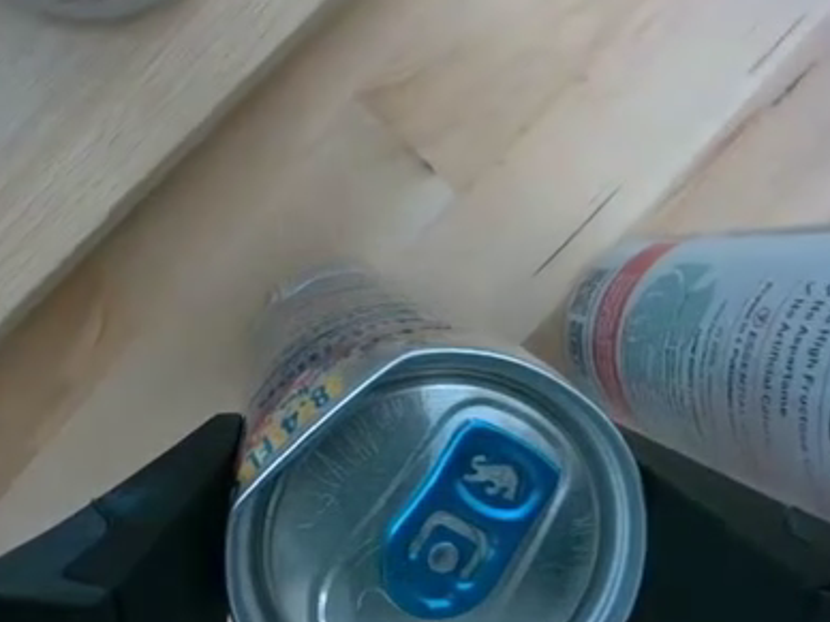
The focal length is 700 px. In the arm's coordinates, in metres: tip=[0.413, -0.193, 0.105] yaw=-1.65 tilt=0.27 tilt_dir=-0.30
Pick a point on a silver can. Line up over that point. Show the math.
Silver can: pixel (437, 548)
Going straight down, the gripper lands at: (418, 447)
Offset right in the picture ≈ -0.002 m
Offset up in the picture ≈ -0.006 m
Picture right, in the arm's axes = (cos(yaw), sin(yaw)) = (cos(-1.65), sin(-1.65)) = (-0.079, -0.997)
Picture up, in the arm's axes = (-sin(yaw), cos(yaw)) = (0.997, -0.079)
Move = offset right · picture right + offset up · picture up = -0.002 · (-0.079, -0.997) + (-0.006) · (0.997, -0.079) = (-0.006, 0.002) m
Goal = tip + move = (0.413, -0.193) + (-0.006, 0.002) = (0.407, -0.191) m
Length of the move = √((-0.006)² + 0.002²) = 0.006 m
Lined up to begin with (within 0.02 m)? 0.006 < 0.02, so yes
